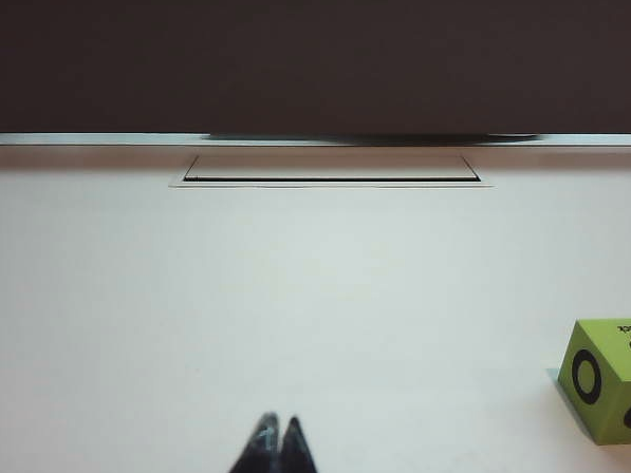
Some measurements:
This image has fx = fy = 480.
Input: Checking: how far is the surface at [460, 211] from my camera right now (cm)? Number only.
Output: 52.9
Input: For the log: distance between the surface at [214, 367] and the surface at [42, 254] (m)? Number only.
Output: 0.238
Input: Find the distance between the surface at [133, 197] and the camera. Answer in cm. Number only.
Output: 56.5
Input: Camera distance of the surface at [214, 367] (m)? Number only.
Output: 0.323
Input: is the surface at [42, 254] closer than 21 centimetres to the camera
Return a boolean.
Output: false
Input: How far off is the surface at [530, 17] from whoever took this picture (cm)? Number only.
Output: 61.3
